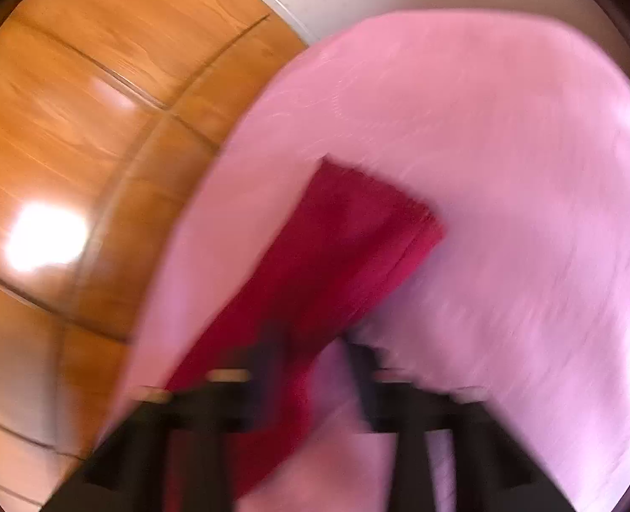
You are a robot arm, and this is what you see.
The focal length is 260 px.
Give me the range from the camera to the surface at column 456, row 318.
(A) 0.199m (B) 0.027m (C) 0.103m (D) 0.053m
C
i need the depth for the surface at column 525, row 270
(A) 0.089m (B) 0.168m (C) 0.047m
A
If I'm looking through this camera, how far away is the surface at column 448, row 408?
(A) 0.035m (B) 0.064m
B
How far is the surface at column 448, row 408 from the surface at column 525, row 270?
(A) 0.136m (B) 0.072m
B
